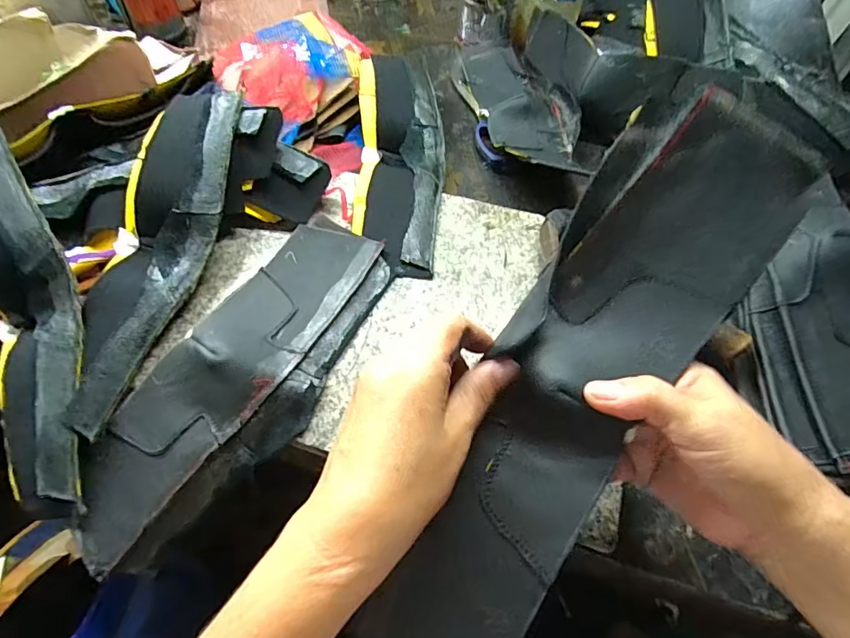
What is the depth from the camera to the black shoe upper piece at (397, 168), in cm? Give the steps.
Opposite edges: (407, 61), (395, 275)
Physical span parallel to the image plane ≈ 21.8 cm
Apparent span = sqrt((407 - 395)^2 + (275 - 61)^2) = 214 px
Focal length ≈ 460 px
Distance from the camera = focal length * physical span / apparent span = 460 * 21.8 / 214 = 46.9 cm
